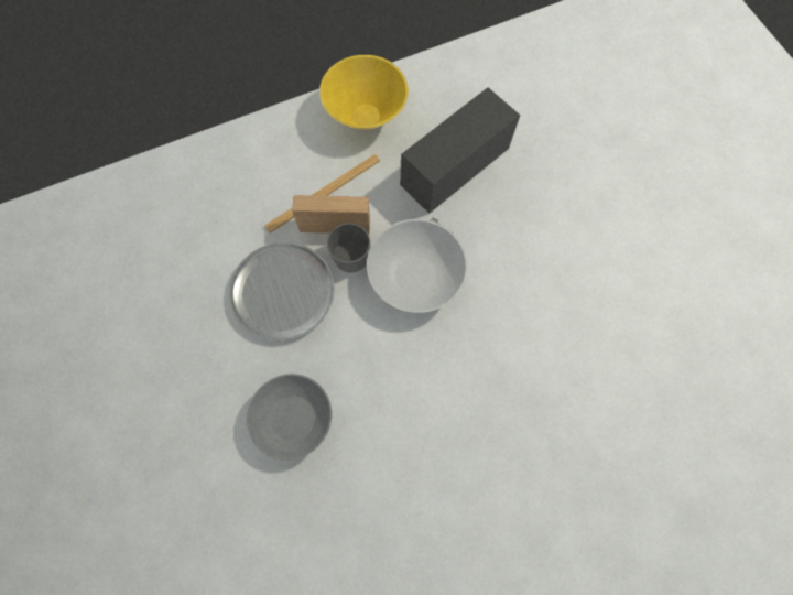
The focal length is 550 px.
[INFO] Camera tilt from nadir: 19°
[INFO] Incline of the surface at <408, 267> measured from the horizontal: 0°
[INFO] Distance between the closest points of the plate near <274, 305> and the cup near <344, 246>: 1.1 centimetres
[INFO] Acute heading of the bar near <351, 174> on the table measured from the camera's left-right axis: 37°
